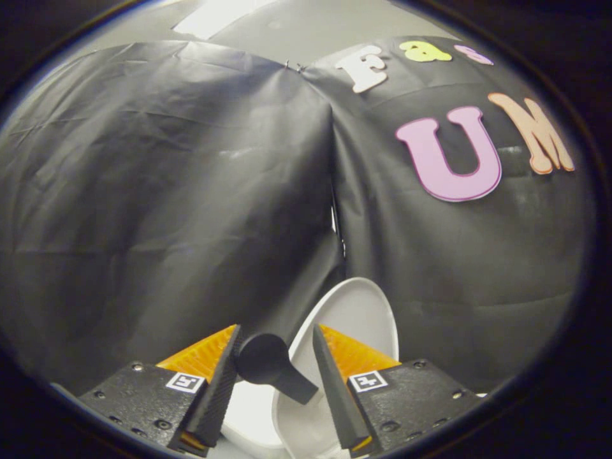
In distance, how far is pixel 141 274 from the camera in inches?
10.47

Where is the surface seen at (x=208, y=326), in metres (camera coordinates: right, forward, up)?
(-0.160, 0.282, -0.188)

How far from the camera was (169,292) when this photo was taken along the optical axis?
0.274 meters

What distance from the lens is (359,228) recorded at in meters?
0.542

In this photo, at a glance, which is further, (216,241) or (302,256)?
(302,256)

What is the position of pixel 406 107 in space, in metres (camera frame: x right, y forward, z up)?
(0.345, 0.494, 0.460)

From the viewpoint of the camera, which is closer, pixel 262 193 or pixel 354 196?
pixel 262 193

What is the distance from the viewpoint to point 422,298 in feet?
1.441

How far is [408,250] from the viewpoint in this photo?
0.485 metres

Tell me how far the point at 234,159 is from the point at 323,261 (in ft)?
1.157

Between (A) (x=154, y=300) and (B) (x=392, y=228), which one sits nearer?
(A) (x=154, y=300)

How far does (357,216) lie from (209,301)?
1.428 feet

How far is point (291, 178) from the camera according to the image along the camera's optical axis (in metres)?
0.495

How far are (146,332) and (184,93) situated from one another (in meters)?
0.717

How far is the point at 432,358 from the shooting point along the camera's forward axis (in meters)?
0.367

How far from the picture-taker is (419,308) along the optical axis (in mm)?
438

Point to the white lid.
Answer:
(359, 312)

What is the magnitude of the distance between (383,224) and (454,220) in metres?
0.202
